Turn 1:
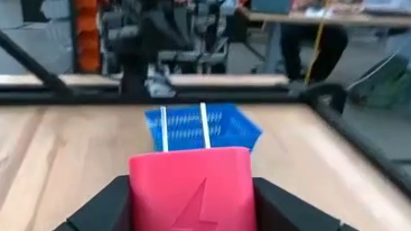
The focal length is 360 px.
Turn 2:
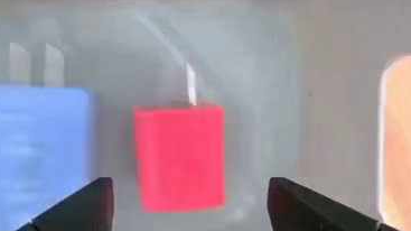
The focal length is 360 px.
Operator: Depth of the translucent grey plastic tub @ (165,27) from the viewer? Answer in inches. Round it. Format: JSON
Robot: {"estimate_in": 7}
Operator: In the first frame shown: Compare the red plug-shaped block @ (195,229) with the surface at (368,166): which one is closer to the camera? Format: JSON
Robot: {"estimate": "red plug-shaped block @ (195,229)"}
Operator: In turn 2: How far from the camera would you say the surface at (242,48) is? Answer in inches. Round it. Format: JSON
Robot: {"estimate_in": 7}
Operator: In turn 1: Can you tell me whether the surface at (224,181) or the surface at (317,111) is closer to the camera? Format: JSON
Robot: {"estimate": "surface at (224,181)"}
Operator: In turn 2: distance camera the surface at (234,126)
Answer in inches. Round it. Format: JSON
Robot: {"estimate_in": 7}
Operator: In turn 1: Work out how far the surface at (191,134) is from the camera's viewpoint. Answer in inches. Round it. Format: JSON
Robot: {"estimate_in": 25}
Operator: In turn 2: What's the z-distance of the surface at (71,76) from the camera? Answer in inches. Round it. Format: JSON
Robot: {"estimate_in": 6}
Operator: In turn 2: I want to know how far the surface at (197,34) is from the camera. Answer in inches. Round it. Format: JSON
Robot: {"estimate_in": 7}
